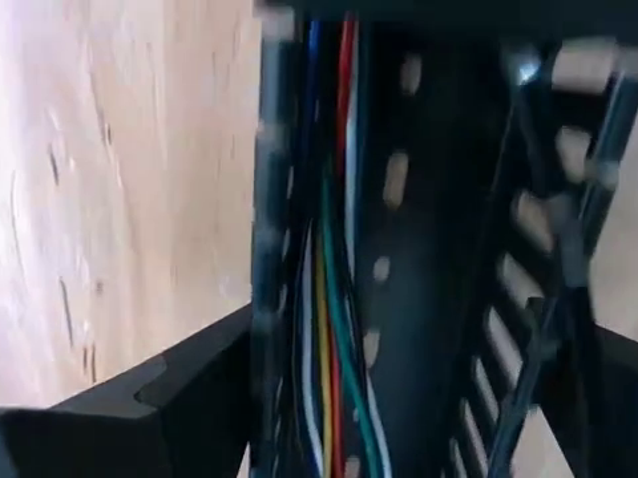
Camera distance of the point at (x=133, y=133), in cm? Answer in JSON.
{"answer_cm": 11}

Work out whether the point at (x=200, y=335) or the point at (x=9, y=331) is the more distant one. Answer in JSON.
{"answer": "point at (x=9, y=331)"}

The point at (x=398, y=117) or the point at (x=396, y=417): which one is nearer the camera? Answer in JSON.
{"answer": "point at (x=398, y=117)"}

